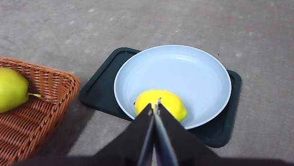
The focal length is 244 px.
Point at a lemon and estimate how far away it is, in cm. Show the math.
Pixel: (172, 104)
Edges: (136, 99), (185, 108)
Apparent size = sqrt((185 - 136)^2 + (108 - 99)^2) = 50 px
Real size ≈ 7.4 cm
Distance from the camera = focal length * real size / apparent size = 244 * 7.4 / 50 = 36.1 cm
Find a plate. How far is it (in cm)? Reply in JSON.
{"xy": [176, 71], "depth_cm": 46.2}
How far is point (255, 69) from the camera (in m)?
0.472
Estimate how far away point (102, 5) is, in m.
0.703
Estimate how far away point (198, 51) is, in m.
0.471
